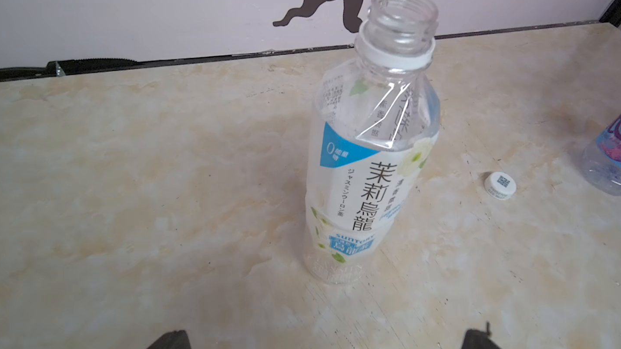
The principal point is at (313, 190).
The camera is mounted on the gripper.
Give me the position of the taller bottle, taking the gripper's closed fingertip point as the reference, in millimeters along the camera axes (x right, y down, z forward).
(21, -64, 30)
